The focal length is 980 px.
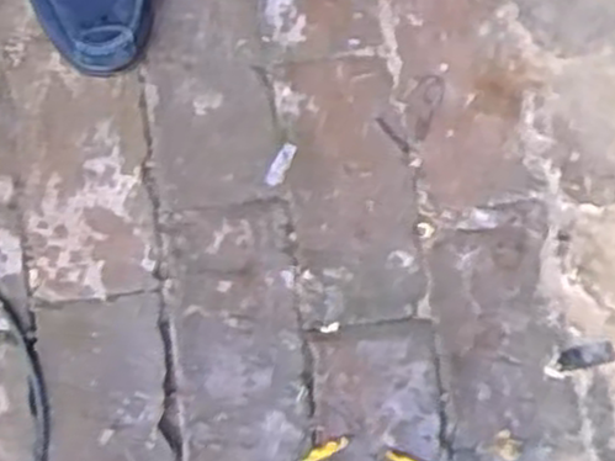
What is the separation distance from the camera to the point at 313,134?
84.1 cm

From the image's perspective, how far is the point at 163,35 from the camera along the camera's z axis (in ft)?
2.73

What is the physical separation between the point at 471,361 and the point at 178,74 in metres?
0.34

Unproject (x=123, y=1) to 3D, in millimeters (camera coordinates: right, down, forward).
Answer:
(-153, -190, 792)

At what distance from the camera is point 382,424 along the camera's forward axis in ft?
2.69

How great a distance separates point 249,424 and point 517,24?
1.360ft

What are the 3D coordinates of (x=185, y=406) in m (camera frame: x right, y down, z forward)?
(-0.098, 0.138, 0.802)

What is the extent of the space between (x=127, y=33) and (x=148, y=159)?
0.11 metres

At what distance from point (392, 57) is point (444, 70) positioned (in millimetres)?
47

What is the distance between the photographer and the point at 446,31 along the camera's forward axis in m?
0.86

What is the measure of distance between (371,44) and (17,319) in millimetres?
379

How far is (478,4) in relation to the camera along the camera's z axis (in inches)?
34.04

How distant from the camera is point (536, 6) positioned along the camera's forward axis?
867mm

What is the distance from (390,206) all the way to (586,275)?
0.17 meters

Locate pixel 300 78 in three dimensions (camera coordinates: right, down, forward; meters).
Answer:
(-0.006, -0.133, 0.845)

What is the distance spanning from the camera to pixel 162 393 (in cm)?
80.6

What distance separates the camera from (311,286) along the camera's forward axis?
824 millimetres

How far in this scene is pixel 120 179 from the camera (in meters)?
0.82
